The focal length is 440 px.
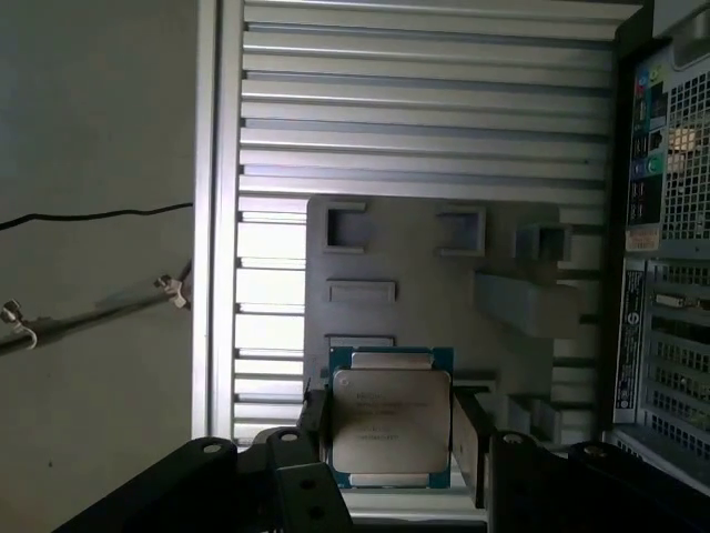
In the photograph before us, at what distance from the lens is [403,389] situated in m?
0.157

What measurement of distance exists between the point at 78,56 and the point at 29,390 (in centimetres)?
91.7

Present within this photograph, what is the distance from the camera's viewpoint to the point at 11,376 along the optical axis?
1.193 meters

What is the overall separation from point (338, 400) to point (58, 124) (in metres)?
1.354

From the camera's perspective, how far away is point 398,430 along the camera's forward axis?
0.157 metres

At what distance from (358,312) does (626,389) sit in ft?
0.778

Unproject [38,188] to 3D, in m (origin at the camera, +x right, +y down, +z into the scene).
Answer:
(-0.856, -0.225, 1.167)

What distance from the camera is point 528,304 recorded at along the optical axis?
24.6 cm

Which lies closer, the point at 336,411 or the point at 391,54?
the point at 336,411

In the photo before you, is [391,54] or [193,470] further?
[391,54]

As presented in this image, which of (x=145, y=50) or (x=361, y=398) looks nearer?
(x=361, y=398)

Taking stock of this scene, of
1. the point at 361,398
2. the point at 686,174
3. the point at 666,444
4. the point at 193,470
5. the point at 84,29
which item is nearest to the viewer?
the point at 193,470

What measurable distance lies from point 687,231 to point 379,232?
22.1cm

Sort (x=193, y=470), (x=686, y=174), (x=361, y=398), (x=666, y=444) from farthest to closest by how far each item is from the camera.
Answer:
(x=666, y=444) > (x=686, y=174) > (x=361, y=398) > (x=193, y=470)

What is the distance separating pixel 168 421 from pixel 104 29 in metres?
1.073

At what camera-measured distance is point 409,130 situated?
375mm

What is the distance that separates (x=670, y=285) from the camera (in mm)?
340

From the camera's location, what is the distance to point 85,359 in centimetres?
119.4

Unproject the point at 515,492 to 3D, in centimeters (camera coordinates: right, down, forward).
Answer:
(3.4, 4.7, 9.2)

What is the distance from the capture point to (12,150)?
1162 mm

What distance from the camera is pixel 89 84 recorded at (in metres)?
1.160

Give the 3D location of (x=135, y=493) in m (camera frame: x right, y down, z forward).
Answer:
(-0.044, 0.044, 0.086)

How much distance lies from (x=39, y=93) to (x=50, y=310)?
0.581m
